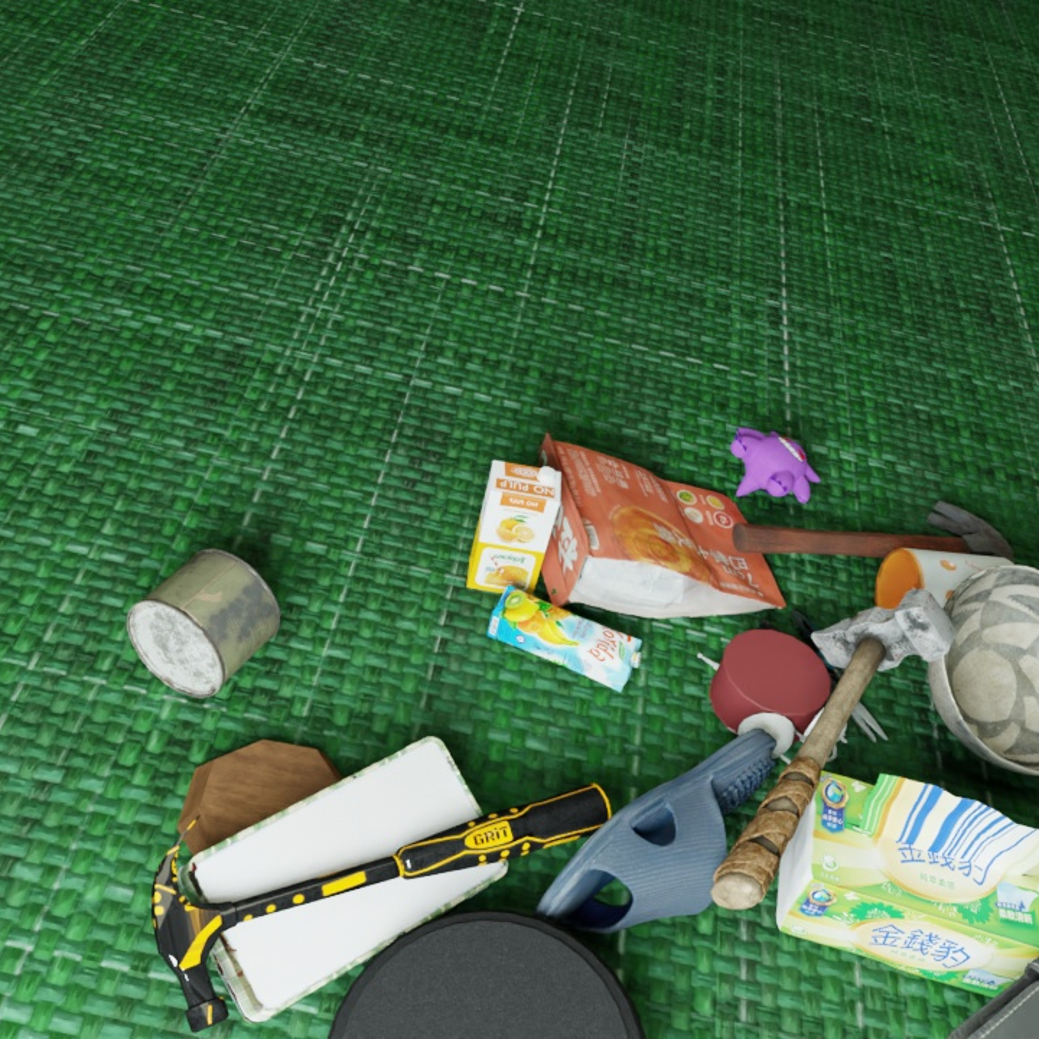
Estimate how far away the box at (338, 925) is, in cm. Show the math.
Opposite edges: (213, 950), (480, 814)
Actual size parallel to the image plane: about 20.2 cm
Size in the image = sqrt((480 - 213)^2 + (950 - 814)^2) = 300 px
Focal length: about 1320 px
Depth = focal length * actual size / size in the image = 1320 * 20.2 / 300 = 88.9 cm
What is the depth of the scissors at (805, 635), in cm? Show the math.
Opposite edges: (769, 620), (886, 741)
Actual size parallel to the image plane: about 14.8 cm
Size in the image = sqrt((886 - 769)^2 + (741 - 620)^2) = 168 px
Depth = focal length * actual size / size in the image = 1320 * 14.8 / 168 = 116.3 cm
